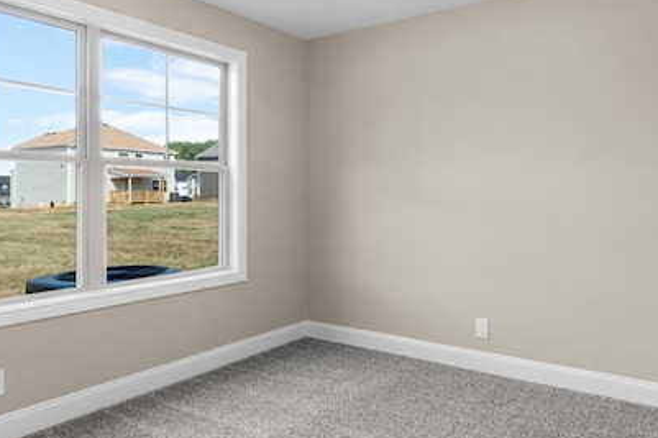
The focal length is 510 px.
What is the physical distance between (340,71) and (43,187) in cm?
224

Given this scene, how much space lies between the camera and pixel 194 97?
12.2 ft

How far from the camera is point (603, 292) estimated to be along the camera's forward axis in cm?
288

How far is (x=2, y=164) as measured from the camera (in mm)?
2915

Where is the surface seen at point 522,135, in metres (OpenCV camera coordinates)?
(1.28, -0.55, 3.19)

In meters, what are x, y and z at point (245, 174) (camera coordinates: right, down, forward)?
(-0.60, -0.33, 3.88)

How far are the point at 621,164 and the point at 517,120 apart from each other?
72cm

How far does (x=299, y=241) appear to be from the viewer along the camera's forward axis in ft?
14.4

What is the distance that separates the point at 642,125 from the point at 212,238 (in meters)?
3.05

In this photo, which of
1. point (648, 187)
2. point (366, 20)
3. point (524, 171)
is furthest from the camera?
point (366, 20)

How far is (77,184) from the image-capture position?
3.15 meters

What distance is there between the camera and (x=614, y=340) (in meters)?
2.85

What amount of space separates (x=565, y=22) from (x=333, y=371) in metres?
2.75

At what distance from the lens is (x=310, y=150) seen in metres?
4.38

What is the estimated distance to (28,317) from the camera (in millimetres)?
2826

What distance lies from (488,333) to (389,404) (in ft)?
2.96

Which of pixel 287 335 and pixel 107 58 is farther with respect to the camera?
pixel 287 335

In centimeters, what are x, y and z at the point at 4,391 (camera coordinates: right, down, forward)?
(-156, 84, 276)

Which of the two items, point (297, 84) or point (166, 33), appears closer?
point (166, 33)

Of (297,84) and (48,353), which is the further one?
(297,84)

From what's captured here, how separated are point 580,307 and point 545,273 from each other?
294mm

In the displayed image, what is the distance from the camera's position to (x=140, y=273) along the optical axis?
361cm

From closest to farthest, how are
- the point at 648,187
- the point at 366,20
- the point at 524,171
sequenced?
the point at 648,187, the point at 524,171, the point at 366,20
